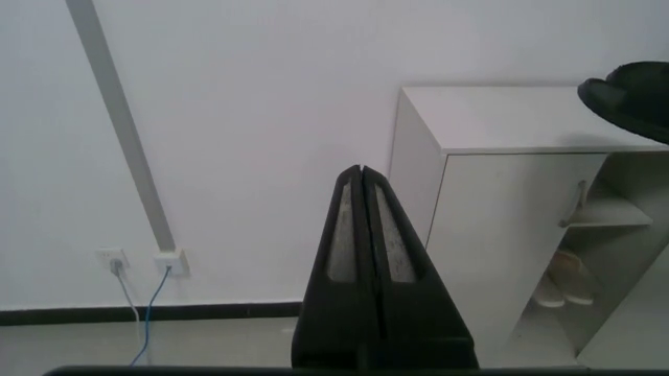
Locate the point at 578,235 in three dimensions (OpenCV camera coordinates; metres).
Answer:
(0.513, 0.090, 0.722)

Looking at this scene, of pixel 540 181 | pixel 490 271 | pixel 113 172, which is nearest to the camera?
pixel 540 181

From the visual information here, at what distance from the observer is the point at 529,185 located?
42.0 cm

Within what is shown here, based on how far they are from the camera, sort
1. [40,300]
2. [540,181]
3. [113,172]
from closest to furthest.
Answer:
[540,181]
[113,172]
[40,300]

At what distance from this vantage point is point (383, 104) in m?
0.588

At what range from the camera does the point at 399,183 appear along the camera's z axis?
58.9cm

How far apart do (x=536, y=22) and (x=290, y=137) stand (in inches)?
17.10

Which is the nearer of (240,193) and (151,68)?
(151,68)

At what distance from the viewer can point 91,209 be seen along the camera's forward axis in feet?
2.230

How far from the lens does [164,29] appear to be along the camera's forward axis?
1.650 feet

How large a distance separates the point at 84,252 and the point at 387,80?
72.5cm

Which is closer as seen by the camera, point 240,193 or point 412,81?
point 412,81

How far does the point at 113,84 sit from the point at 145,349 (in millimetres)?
641

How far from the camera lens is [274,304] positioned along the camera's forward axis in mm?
865

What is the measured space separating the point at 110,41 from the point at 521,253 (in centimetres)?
67.7

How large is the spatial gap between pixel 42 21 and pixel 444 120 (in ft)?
1.912

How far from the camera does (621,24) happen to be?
545 mm

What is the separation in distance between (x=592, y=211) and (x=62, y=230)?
100.6cm

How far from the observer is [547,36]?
21.48 inches

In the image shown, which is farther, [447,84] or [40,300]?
[40,300]

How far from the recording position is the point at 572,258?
68.2cm

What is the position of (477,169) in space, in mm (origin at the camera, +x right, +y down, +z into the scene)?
(165, -27, 398)

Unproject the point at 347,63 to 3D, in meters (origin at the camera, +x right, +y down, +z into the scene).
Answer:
(0.021, -0.206, 0.546)
